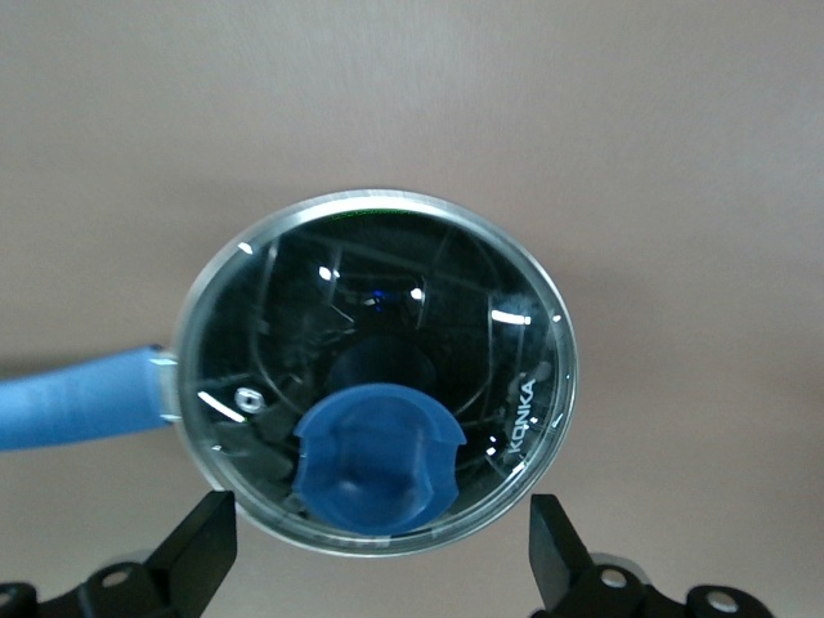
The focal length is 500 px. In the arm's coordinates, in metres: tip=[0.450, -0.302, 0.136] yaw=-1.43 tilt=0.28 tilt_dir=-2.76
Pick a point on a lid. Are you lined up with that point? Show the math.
Lid: at (355, 292)
Spot straight below the gripper: (384, 481)
Offset right in the image ≈ -0.008 m
Offset up in the image ≈ 0.051 m
Image right, in the arm's axes = (cos(yaw), sin(yaw)) = (cos(-1.43), sin(-1.43)) = (0.140, -0.990)
Image up, in the arm's axes = (-sin(yaw), cos(yaw)) = (0.990, 0.140)
Move = offset right × image right + offset up × image up = -0.008 × (0.140, -0.990) + 0.051 × (0.990, 0.140) = (0.049, 0.015) m
Goal = tip + move = (0.450, -0.302) + (0.049, 0.015) = (0.499, -0.287) m
Distance to move = √(0.049² + 0.015²) = 0.051 m
Lined up (within 0.02 m)? 0.051 ≥ 0.02, so no
